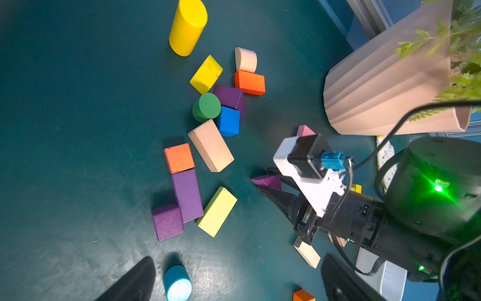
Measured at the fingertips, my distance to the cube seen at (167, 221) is 12 cm.
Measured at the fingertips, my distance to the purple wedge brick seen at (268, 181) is 18 cm.
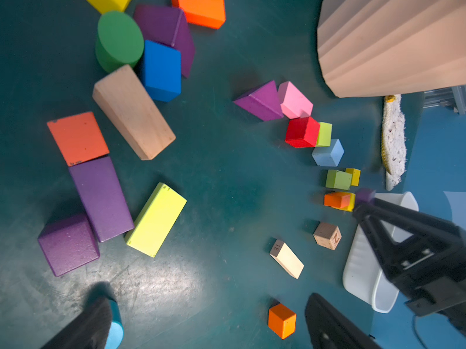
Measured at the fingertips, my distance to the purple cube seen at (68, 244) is 10 cm.
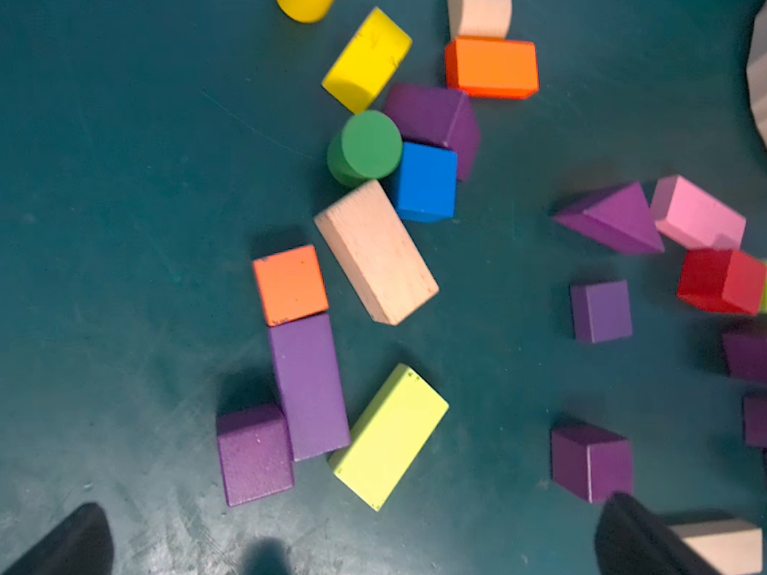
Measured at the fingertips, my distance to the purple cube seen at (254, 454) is 13 cm.
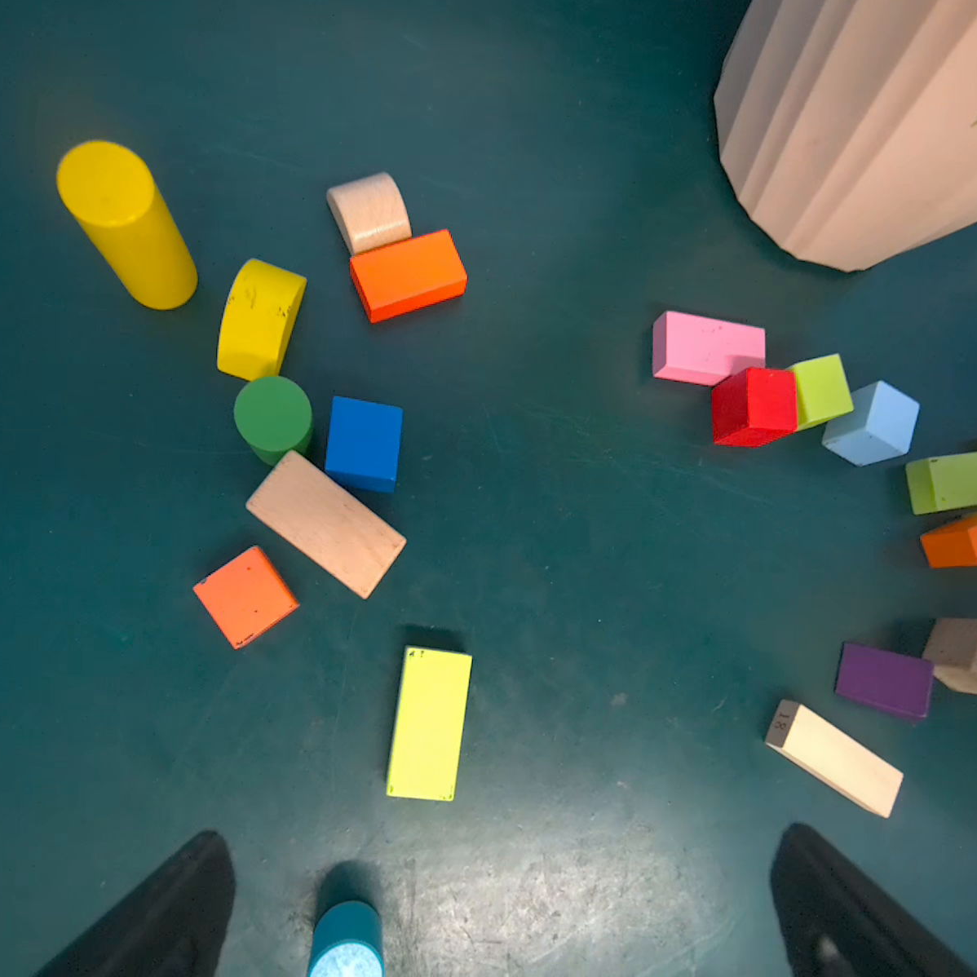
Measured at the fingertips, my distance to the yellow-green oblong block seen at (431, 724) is 15 cm.
